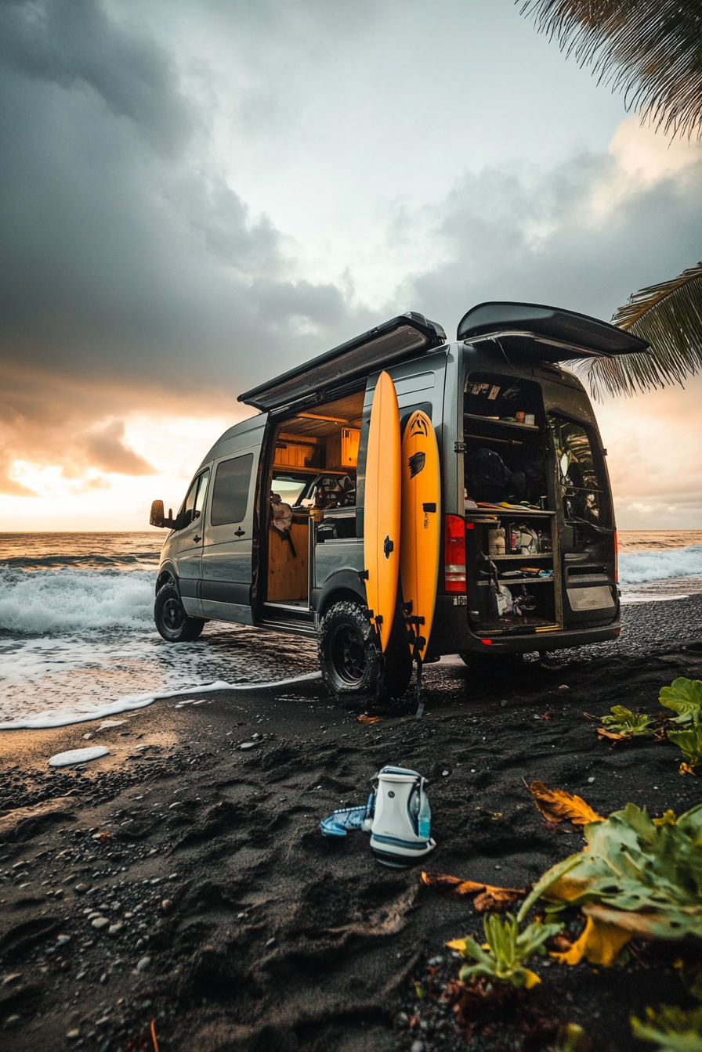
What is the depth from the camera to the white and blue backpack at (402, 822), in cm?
199.7
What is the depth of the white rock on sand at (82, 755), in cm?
350.4
